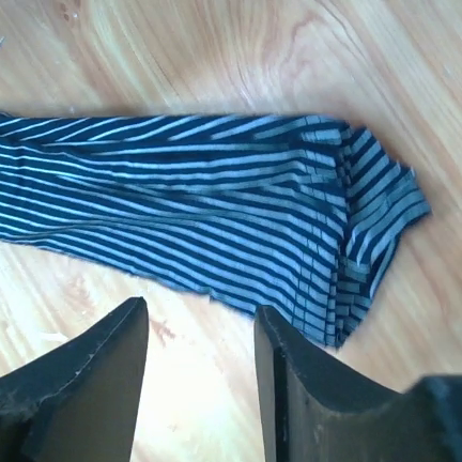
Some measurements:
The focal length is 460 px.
remaining gripper advance to the striped cloth at 251,209:
81 mm.
lateral correction for the striped cloth at 251,209:
Right.
